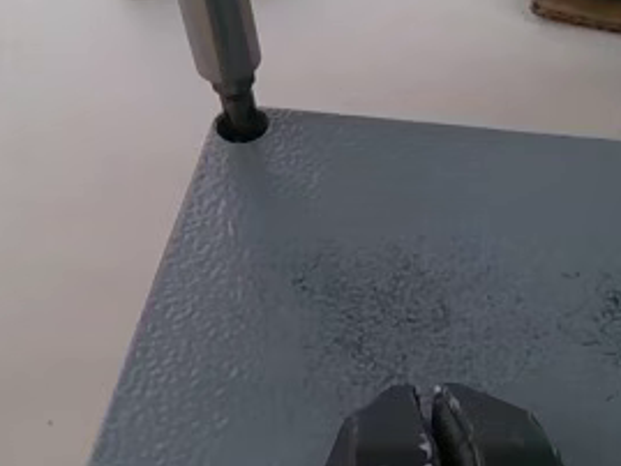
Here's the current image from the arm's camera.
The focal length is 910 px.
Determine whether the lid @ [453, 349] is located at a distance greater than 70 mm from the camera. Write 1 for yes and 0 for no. 1
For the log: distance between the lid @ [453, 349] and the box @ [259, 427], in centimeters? Approximately 2.5 cm.
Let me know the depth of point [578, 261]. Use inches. Approximately 4.5 in.
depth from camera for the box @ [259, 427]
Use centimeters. Estimated at 10.0 cm.
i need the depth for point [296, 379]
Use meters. Roughly 0.105 m.
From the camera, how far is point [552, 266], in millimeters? Roughly 115 mm.
